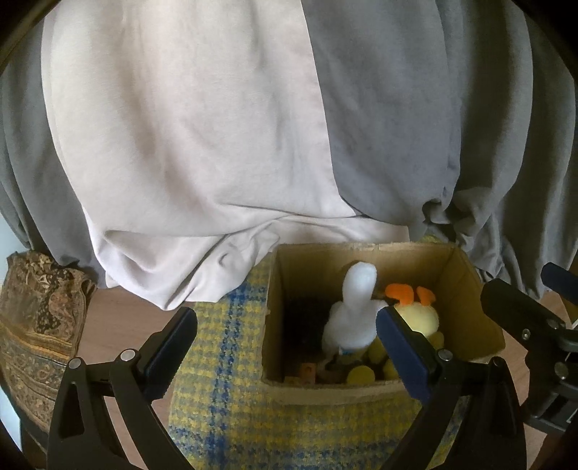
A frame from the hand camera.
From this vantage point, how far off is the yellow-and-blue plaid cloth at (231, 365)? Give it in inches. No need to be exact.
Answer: 11 inches
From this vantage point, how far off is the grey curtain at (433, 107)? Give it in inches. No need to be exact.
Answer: 8 inches
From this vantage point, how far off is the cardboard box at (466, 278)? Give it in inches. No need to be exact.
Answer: 8 inches
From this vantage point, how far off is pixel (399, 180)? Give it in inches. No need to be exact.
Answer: 12 inches
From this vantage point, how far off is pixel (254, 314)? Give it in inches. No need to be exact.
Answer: 14 inches
